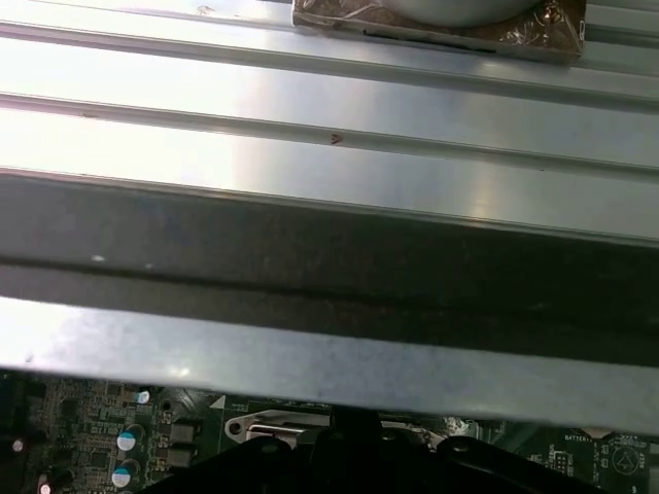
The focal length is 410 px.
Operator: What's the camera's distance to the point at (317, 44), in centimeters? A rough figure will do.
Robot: 23 cm.
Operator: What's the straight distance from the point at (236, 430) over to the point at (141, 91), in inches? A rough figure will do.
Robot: It comes to 7 in.
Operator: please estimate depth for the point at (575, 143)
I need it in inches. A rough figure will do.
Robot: 9 in from the camera.
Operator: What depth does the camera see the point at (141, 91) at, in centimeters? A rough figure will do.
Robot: It's 22 cm away.
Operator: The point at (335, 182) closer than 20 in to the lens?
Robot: yes
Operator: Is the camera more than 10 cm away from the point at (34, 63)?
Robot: yes
